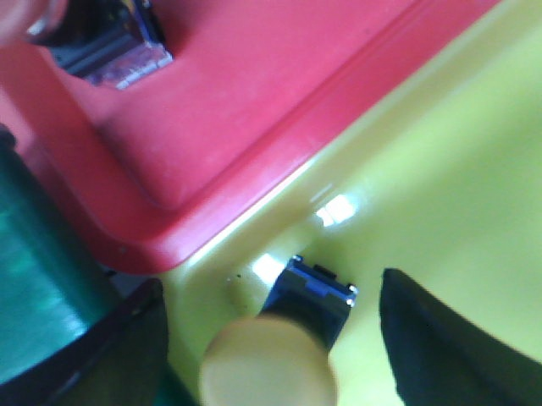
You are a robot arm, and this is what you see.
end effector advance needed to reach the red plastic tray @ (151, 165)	3.1 inches
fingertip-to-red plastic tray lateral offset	2.1 inches to the left
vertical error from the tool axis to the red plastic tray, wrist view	0.7 inches up
